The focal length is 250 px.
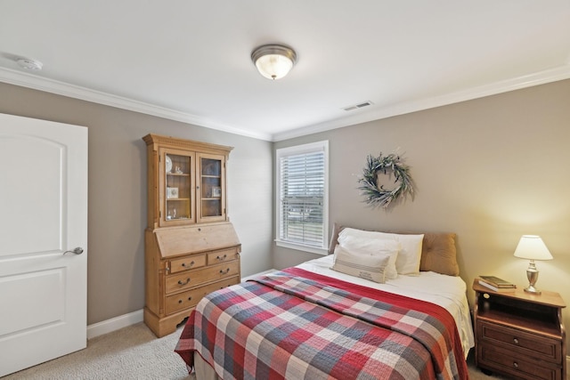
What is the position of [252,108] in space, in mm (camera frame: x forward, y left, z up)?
(3053, 396, 998)

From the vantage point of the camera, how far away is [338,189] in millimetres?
3549

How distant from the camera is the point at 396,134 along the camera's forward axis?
3.02 meters

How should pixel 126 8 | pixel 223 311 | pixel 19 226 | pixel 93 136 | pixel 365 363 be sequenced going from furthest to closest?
pixel 93 136 > pixel 19 226 > pixel 223 311 > pixel 126 8 > pixel 365 363

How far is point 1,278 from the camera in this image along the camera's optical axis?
6.63 ft

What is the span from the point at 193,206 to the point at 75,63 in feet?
5.58

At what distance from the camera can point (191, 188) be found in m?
3.05

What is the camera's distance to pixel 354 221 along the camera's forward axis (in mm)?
3371

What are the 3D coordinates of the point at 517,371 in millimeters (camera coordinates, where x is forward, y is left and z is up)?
(1895, -1761, -1374)

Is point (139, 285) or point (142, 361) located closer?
point (142, 361)

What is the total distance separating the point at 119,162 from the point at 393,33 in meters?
2.87

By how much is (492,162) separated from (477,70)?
88cm

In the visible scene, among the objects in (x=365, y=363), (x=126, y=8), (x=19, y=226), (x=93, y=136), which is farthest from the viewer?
(x=93, y=136)

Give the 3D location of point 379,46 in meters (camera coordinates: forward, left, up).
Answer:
(1.81, -0.69, 1.04)

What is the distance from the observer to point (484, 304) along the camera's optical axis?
2.24 meters

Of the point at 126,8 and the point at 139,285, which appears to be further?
the point at 139,285

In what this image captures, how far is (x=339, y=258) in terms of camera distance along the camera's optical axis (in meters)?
2.55

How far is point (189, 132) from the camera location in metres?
3.36

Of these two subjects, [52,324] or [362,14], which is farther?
[52,324]

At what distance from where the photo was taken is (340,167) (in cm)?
353

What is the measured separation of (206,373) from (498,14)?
9.85 feet

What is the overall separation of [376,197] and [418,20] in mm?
1980

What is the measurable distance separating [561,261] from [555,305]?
51cm
